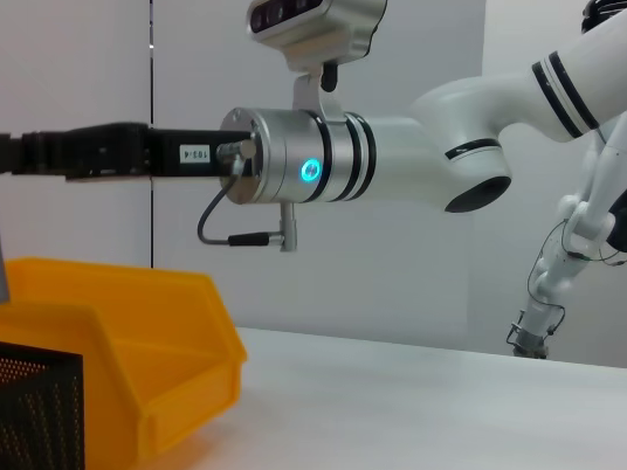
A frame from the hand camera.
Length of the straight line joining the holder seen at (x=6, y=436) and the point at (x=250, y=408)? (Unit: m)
Looks like 0.304 m.

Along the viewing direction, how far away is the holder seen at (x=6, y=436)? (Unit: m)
Somewhere near 0.312 m.

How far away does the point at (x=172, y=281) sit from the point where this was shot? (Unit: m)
Somewhere near 0.544 m.

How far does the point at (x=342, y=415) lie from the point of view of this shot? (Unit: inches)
Depth: 23.2 in.

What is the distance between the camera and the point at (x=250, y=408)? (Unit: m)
Its depth is about 0.599 m.

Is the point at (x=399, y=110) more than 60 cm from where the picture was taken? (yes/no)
Yes

